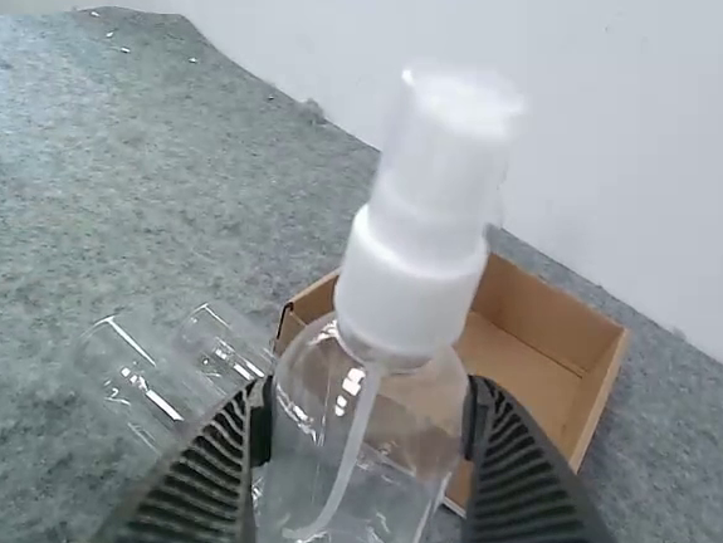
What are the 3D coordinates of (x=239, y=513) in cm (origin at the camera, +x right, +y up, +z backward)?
(-1.9, -3.7, -8.8)

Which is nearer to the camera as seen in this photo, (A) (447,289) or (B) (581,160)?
(A) (447,289)

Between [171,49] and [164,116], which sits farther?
[171,49]

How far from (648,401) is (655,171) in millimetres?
171

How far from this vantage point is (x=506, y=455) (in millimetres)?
99

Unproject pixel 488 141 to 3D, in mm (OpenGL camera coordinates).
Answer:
(17, 17, -75)

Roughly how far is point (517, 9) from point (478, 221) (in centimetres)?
42.0

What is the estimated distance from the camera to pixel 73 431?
264 mm

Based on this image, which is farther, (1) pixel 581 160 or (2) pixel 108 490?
(1) pixel 581 160

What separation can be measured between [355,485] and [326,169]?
16.56 inches

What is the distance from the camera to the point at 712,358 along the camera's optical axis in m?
0.44

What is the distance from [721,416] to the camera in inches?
15.22

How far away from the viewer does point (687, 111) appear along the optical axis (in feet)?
1.29

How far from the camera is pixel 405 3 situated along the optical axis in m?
0.50

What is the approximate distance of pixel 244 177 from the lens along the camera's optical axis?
469 mm

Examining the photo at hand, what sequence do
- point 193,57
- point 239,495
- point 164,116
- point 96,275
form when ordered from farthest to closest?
point 193,57, point 164,116, point 96,275, point 239,495

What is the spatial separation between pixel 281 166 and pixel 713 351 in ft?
1.27

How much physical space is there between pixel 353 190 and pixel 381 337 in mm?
406

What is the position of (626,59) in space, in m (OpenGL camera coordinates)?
(0.193, 0.154, -0.407)

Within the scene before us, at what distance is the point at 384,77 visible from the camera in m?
0.54

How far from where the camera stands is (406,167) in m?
0.08

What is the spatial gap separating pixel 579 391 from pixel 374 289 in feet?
1.01

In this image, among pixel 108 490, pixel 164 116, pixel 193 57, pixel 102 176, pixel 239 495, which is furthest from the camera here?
pixel 193 57
